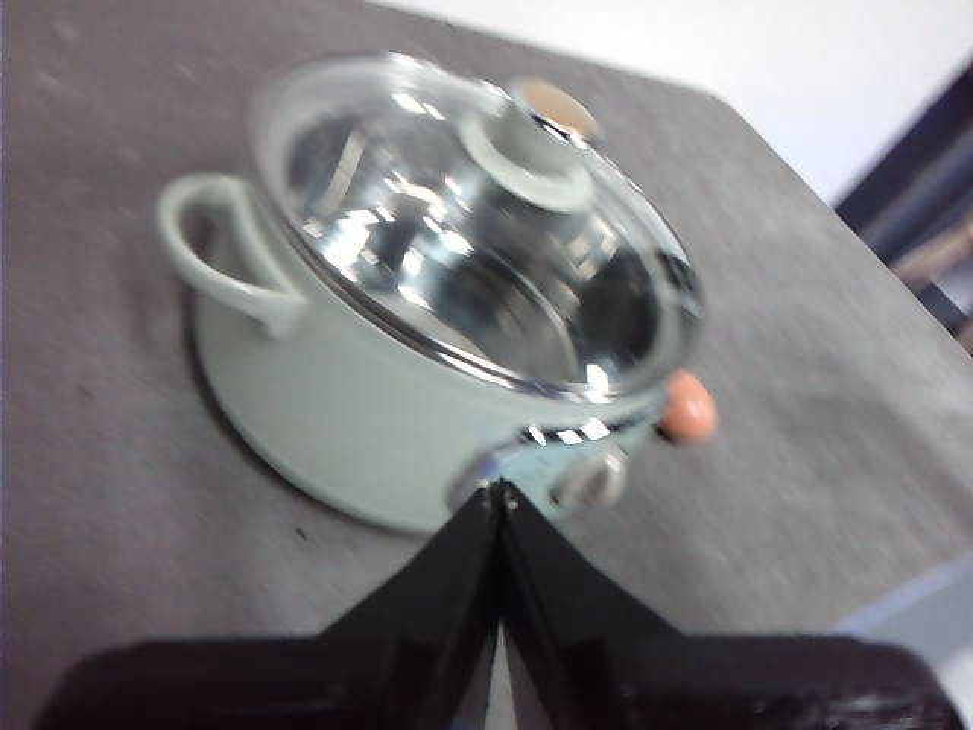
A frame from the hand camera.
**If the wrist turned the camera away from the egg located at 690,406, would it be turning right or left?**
left

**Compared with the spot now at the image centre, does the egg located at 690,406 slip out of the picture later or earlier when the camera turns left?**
earlier

